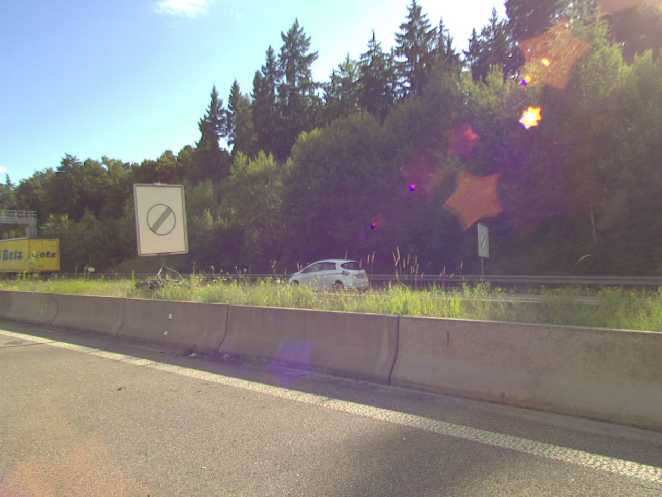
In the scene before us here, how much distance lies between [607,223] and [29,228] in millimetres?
67661

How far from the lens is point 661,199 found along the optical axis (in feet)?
75.2

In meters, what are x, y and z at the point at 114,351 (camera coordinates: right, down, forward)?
(-3.82, 1.77, 9.09)

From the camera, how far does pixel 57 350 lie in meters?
9.48

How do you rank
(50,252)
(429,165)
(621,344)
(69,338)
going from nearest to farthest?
(621,344) → (69,338) → (429,165) → (50,252)

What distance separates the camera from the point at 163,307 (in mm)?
10203

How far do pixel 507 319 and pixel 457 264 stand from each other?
76.2 ft

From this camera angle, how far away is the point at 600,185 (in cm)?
2385

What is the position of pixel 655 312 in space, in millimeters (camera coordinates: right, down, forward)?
(3298, 634, 5336)

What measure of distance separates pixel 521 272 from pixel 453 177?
6081 millimetres

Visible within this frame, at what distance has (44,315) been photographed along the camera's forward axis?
1391cm

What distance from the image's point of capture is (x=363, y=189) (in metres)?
32.2

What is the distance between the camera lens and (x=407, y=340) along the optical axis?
21.2ft

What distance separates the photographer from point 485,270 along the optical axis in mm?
28715

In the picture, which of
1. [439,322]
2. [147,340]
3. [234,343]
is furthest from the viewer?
[147,340]

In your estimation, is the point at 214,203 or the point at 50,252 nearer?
the point at 50,252

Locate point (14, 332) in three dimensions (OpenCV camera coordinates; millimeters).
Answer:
(-7519, 1951, 12230)

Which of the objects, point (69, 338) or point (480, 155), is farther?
point (480, 155)

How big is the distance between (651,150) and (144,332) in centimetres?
2234

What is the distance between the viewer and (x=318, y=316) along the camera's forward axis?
753cm

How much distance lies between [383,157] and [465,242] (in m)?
7.60

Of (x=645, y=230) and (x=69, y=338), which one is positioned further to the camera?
(x=645, y=230)

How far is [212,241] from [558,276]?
2645cm
